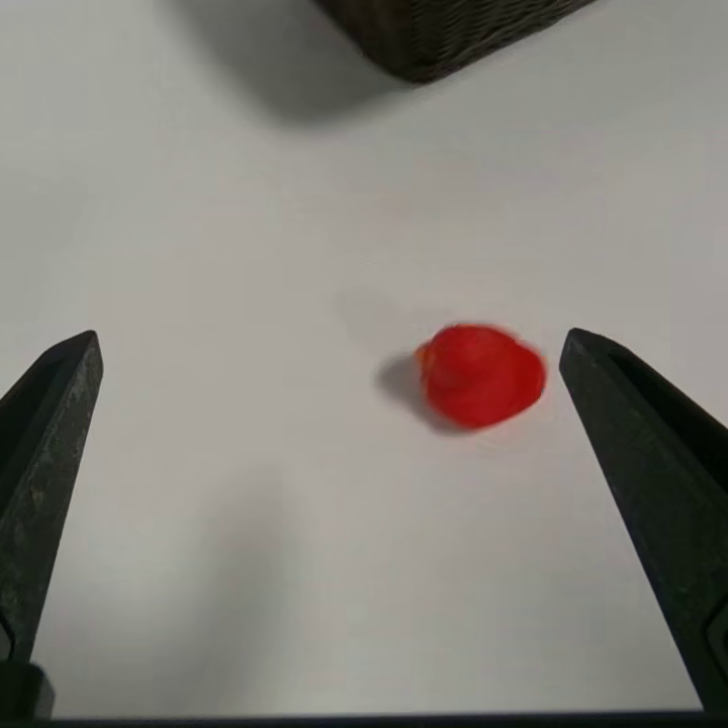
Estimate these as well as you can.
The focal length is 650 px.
Let's figure out how wide the small red rubber duck @ (x=479, y=375) is. Give it in cm.
=> 5.0 centimetres
What's the distance to the small red rubber duck @ (x=479, y=375) from the camera position? Give it in cm.
=> 26.5 centimetres
